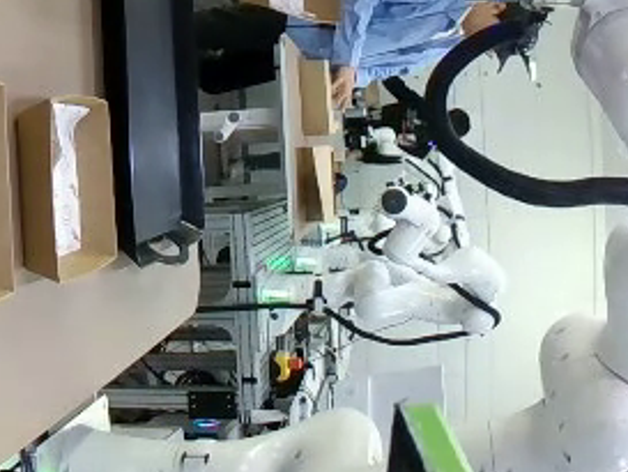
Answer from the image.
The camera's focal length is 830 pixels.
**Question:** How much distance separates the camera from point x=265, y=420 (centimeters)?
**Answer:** 265 centimeters.

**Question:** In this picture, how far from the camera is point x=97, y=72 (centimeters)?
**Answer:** 80 centimeters.

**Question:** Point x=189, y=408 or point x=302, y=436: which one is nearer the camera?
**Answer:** Point x=302, y=436.

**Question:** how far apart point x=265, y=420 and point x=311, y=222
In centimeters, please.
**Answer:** 65 centimeters.

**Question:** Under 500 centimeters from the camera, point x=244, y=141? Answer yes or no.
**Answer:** Yes.

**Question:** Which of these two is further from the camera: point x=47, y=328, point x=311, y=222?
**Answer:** Point x=311, y=222.

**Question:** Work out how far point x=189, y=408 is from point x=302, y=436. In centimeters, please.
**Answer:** 158 centimeters.

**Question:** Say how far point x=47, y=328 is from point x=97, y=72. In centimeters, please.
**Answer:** 27 centimeters.

